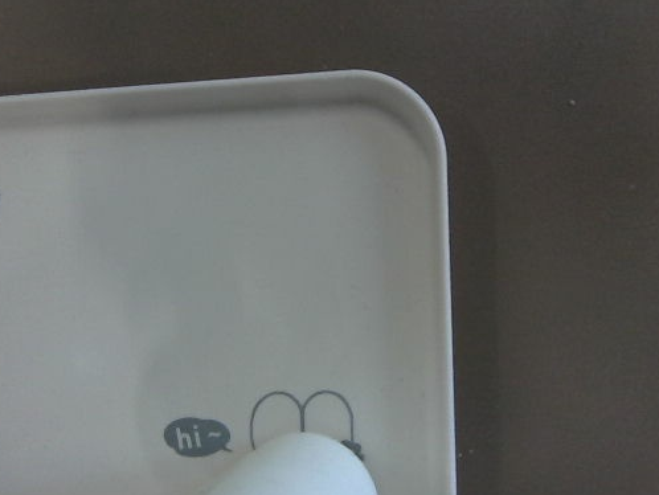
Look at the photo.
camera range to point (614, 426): 22.7 cm
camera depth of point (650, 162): 22.0 cm
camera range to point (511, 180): 22.9 cm
